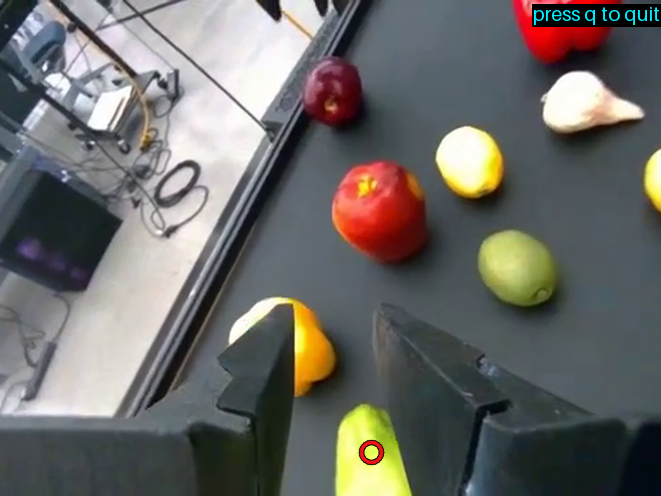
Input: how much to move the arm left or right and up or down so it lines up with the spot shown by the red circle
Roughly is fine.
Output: Right by 42 millimeters, down by 168 millimeters
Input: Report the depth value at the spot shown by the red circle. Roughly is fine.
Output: 292 millimeters
